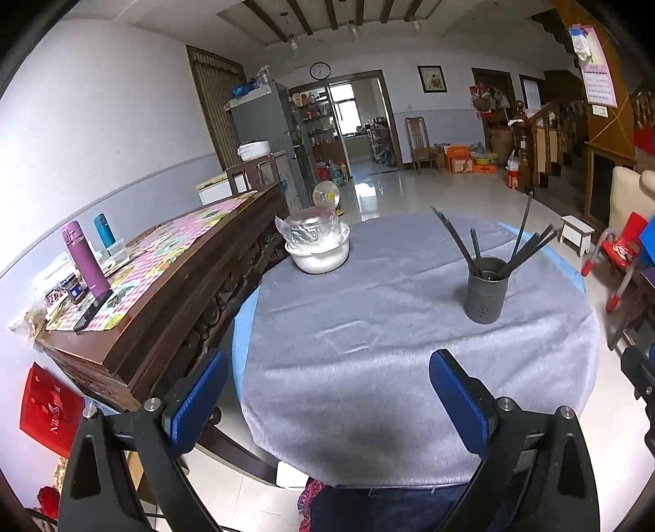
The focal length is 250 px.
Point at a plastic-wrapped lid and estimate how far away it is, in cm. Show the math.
Pixel: (315, 228)
Endpoints: (285, 238), (338, 222)
Size in the image = √((338 − 285)² + (238 − 222)²) = 55 px
Physical size ≈ 14.0 cm
Depth = focal length × physical size / size in the image = 250 × 14.0 / 55 = 63.6 cm
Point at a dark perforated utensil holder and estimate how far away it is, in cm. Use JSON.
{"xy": [485, 294], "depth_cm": 35.5}
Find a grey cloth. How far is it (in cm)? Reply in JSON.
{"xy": [339, 397], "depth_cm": 35.3}
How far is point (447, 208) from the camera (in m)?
2.347
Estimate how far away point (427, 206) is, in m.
2.479
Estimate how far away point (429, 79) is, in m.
3.036
